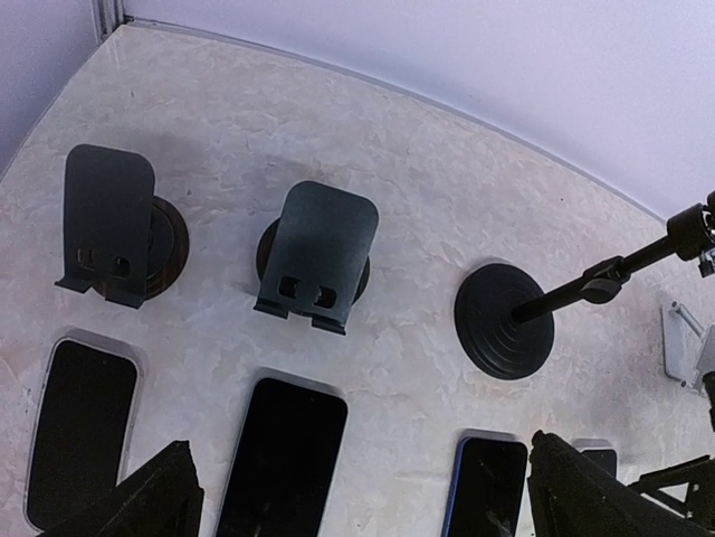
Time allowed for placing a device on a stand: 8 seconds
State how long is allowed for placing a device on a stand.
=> 8 seconds
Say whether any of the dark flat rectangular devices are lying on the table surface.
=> Yes, several of them are lying flat on the surface.
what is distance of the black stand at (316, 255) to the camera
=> Looks like 28.2 cm.
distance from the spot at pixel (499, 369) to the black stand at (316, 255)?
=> About 18.7 cm apart.
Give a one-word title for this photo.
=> Workstation
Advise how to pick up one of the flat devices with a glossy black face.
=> Grip gently by its edges.
